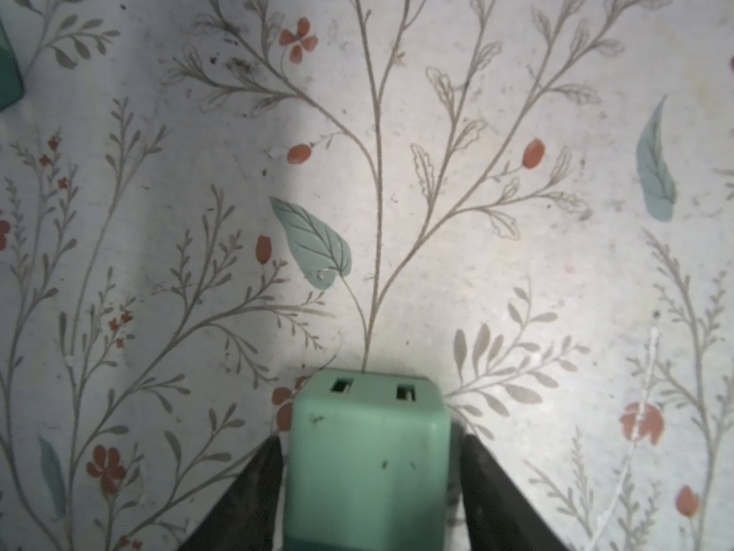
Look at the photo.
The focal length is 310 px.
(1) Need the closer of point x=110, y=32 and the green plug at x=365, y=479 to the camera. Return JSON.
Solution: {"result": "green plug at x=365, y=479"}
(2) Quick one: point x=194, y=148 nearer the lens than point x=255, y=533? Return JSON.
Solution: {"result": false}
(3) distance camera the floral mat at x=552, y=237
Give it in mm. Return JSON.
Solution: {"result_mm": 93}
